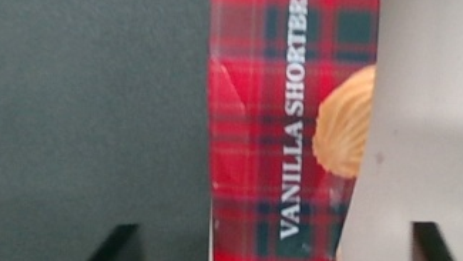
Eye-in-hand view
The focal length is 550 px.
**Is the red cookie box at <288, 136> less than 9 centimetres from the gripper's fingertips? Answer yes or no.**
yes

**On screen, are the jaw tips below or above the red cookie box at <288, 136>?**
below

